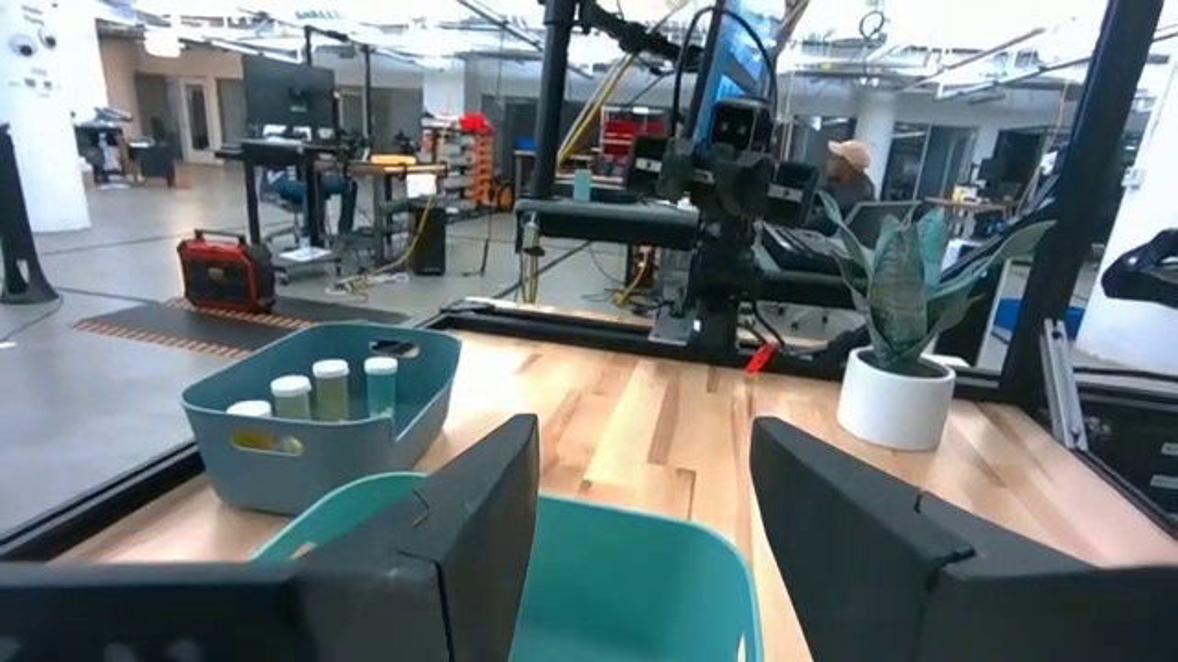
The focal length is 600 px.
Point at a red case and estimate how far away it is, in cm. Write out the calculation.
Position in the image: (227, 273)
Edges: (181, 267), (274, 275)
Size in the image = √((274 − 181)² + (275 − 267)²) = 93 px
Actual size ≈ 44.3 cm
Distance = focal length × actual size / size in the image = 600 × 44.3 / 93 = 285.8 cm
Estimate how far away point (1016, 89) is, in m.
3.484
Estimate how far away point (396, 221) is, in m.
3.674
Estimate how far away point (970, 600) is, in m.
0.053
